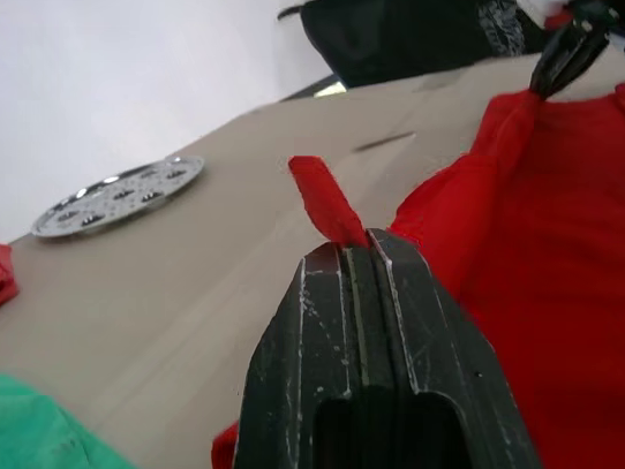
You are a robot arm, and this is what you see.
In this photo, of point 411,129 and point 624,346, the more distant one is point 411,129.
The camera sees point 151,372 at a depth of 234 mm.
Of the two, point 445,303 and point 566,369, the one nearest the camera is point 445,303.
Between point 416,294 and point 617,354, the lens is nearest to point 416,294.
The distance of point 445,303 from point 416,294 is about 4 mm.
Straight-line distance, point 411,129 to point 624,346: 345 mm.
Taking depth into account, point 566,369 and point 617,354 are 19 mm apart.
